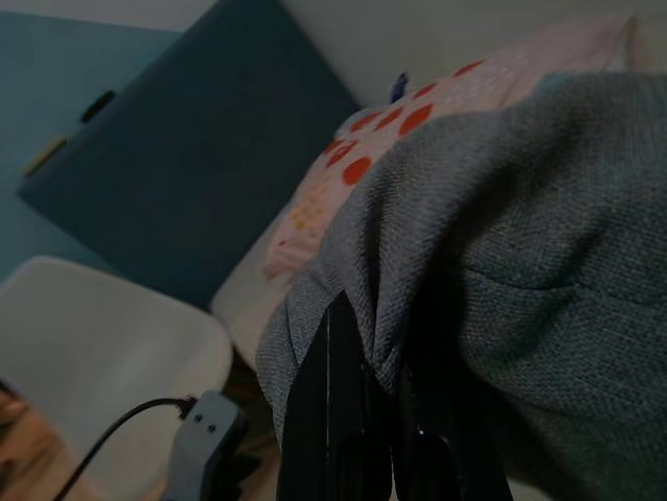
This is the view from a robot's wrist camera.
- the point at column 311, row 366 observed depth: 8 centimeters
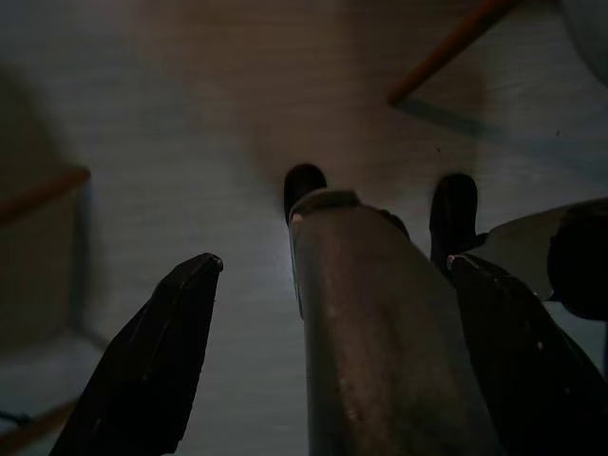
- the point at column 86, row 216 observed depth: 62 centimeters
